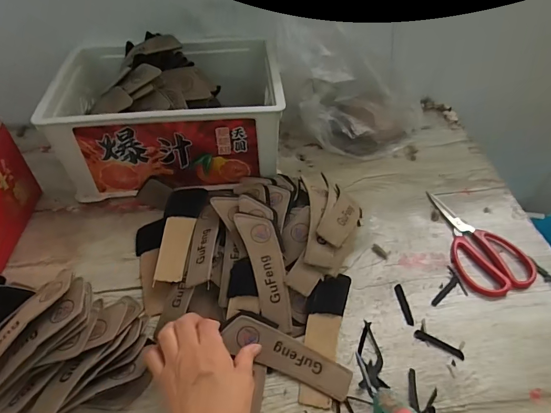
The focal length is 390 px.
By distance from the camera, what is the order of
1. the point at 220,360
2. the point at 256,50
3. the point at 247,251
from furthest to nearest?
the point at 256,50 → the point at 247,251 → the point at 220,360

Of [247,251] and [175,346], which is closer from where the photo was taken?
[175,346]

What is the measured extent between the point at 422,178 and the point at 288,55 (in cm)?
30.3

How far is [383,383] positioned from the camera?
42.5 cm

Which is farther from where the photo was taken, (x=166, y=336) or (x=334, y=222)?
(x=334, y=222)

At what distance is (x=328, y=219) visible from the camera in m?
0.51

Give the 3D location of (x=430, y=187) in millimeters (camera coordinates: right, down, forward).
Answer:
(257, -31, 643)

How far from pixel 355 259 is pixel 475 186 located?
0.27 m

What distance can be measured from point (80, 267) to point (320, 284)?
0.33 meters

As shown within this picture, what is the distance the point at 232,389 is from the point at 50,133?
416 mm

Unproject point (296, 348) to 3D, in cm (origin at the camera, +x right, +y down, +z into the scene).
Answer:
(2.4, 16.2, 44.2)

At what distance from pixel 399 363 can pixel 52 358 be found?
367 millimetres

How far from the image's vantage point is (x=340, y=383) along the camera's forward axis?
42.0 centimetres

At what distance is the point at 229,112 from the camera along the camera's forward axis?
0.54 meters

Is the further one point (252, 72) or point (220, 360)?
point (252, 72)

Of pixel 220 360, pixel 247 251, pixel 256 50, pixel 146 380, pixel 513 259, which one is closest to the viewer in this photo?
pixel 220 360

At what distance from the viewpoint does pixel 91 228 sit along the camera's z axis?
0.59 meters

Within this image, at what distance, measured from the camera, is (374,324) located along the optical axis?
47.9 centimetres

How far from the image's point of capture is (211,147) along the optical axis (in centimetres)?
57.9

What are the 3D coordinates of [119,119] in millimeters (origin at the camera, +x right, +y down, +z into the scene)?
(-216, -120, 533)

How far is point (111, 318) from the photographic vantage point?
0.41 meters

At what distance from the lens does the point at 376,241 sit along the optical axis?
567 mm

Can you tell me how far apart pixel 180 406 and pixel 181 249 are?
0.685 feet
